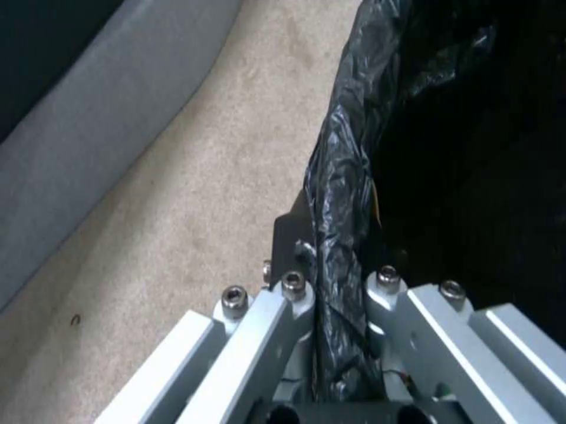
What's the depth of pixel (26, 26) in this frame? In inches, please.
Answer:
Approximately 14.7 in.
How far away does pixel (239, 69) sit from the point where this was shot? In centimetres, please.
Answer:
The depth is 65.3 cm.
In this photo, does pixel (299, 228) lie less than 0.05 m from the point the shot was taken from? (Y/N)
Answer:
N
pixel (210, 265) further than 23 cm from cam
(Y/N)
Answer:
Y
